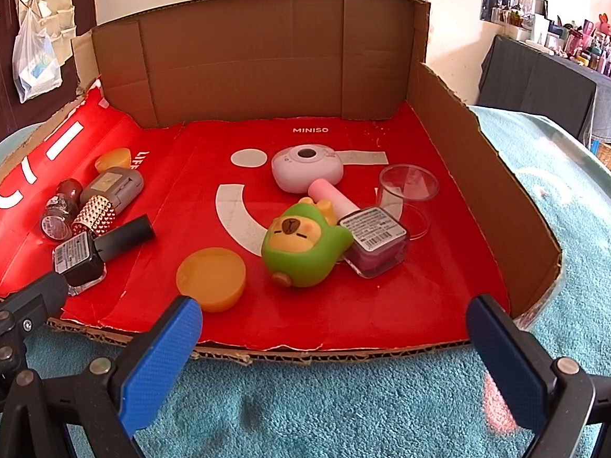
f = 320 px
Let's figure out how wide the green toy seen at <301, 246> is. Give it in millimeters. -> ~40 mm
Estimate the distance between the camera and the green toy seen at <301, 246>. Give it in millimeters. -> ~152 mm
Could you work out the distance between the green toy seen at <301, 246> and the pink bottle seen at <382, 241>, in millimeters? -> ~46 mm
